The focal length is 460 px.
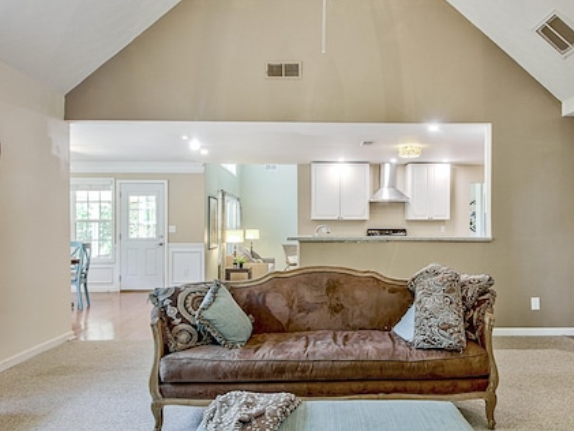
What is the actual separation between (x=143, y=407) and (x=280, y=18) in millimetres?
3861

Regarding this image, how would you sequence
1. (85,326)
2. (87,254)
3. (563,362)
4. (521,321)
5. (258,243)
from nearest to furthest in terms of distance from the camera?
(563,362)
(521,321)
(85,326)
(87,254)
(258,243)

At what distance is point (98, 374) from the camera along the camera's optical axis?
3.74 meters

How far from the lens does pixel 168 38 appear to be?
4.94m

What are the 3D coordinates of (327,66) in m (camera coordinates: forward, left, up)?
(4.86, -0.44, 1.55)

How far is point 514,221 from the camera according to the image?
4.76 meters

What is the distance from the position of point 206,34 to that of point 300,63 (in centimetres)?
101

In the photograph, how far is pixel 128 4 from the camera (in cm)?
440

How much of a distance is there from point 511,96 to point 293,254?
6.49m

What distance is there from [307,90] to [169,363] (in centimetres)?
325

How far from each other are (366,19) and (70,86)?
311cm

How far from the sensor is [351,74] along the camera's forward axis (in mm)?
4851

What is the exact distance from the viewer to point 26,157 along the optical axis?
4342 mm

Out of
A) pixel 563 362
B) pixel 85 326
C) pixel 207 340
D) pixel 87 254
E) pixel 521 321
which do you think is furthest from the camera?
pixel 87 254

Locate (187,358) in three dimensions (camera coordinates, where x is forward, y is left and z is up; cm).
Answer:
(260, 56, -81)

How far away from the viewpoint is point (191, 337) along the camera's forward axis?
2.78m

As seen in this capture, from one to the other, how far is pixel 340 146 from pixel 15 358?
453cm

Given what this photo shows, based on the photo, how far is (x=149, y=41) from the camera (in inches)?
195

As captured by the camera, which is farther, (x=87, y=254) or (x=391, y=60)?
(x=87, y=254)

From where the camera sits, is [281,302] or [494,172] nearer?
[281,302]

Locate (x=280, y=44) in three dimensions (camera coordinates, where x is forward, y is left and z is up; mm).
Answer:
(4871, 56, 1764)

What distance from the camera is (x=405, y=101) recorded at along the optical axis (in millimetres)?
4826

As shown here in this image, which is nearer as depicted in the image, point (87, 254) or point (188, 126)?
point (188, 126)
